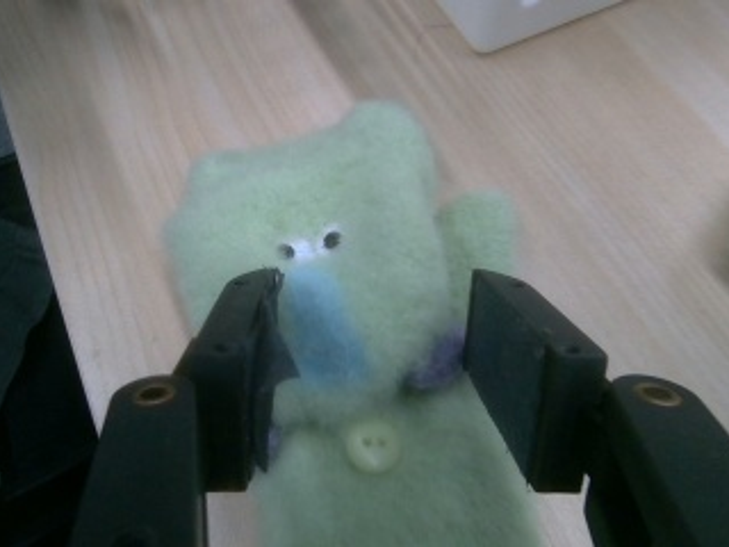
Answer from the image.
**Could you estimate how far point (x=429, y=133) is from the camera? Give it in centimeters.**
Close to 15.1 centimeters.

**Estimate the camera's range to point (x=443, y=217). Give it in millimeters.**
Estimated at 140 millimeters.

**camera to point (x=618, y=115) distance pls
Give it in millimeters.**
The camera is 155 millimeters from point (x=618, y=115).

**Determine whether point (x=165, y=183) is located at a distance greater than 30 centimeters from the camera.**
no

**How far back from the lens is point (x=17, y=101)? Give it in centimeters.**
Its depth is about 15.5 centimeters.

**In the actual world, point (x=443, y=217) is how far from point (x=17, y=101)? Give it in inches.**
It comes to 5.7 inches.

